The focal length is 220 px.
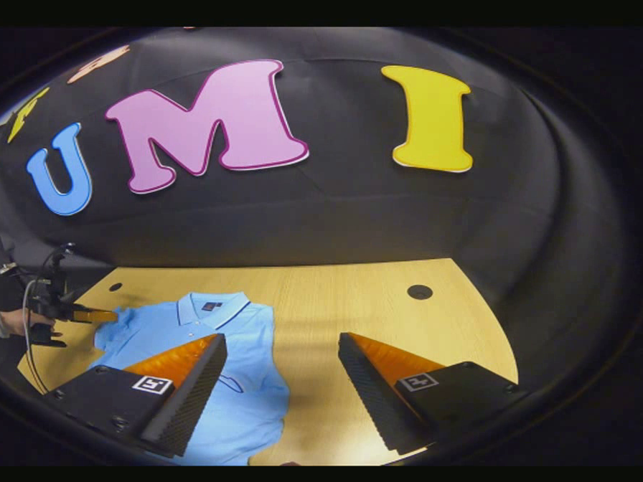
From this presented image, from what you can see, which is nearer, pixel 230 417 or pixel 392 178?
pixel 230 417

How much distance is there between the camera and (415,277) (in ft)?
1.671

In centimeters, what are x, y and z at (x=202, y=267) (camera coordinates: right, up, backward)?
(-34.7, -8.6, -56.4)

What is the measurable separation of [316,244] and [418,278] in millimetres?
281

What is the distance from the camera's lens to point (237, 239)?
0.487 metres

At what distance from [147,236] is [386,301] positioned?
62.6 cm

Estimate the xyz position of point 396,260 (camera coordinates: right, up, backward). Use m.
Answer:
(0.211, -0.057, -0.575)

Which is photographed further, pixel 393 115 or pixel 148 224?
pixel 148 224

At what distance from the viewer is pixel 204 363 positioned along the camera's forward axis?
8.5 centimetres

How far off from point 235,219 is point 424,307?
1.533ft

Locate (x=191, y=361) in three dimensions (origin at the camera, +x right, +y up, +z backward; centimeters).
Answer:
(-6.7, -7.4, -8.3)

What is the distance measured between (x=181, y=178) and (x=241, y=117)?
18.2cm

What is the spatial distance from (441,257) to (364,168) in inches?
15.59

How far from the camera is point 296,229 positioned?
48.1 cm

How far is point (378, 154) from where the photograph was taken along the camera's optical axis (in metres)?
0.366

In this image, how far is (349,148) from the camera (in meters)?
0.356

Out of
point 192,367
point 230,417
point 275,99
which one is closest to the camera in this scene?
point 192,367

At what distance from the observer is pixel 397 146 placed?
1.158 feet

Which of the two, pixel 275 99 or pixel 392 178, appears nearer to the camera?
pixel 275 99

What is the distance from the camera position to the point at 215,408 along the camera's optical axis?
20.2 centimetres

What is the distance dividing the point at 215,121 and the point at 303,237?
343 millimetres

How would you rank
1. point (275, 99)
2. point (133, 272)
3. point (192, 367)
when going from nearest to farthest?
point (192, 367) → point (275, 99) → point (133, 272)

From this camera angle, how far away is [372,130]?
1.093 ft
